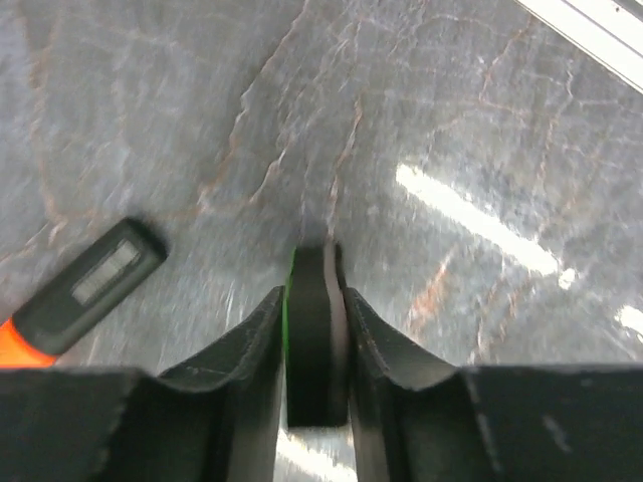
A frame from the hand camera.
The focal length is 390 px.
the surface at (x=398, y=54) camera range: 5.6 in
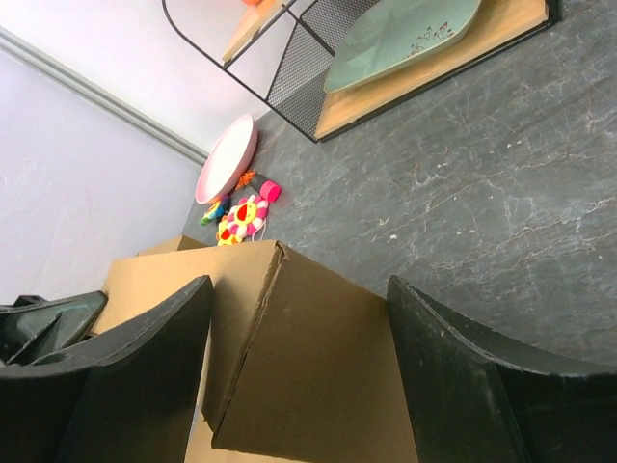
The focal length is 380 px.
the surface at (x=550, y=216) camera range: 9.5 in
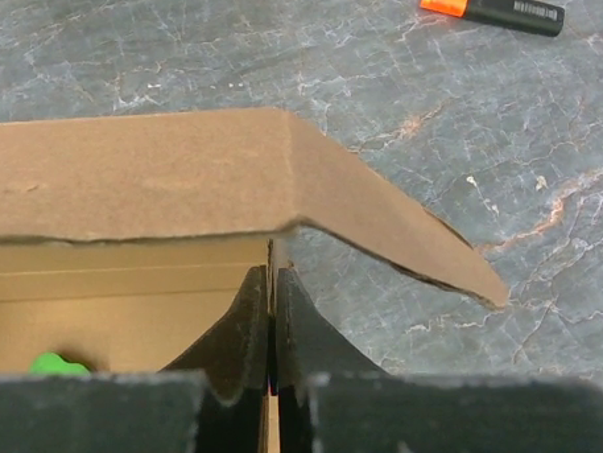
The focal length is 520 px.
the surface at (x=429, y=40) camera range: 15.3 in
